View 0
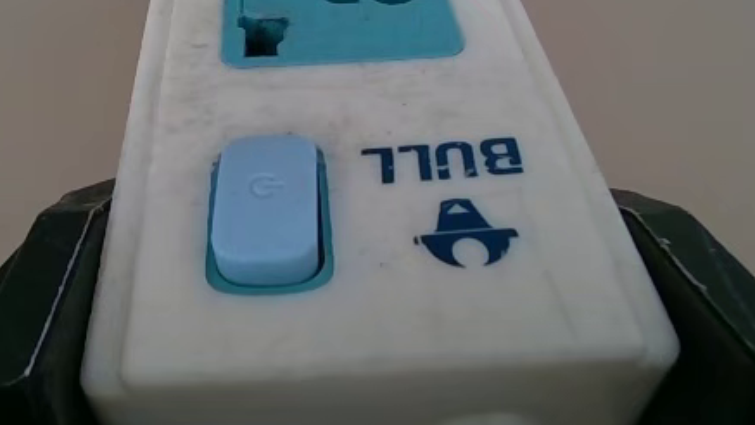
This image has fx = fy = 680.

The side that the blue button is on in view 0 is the left.
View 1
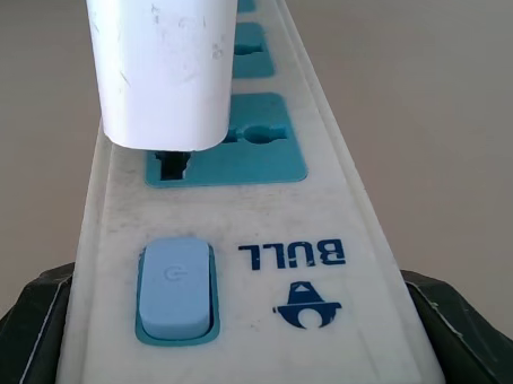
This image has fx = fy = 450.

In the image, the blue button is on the left.
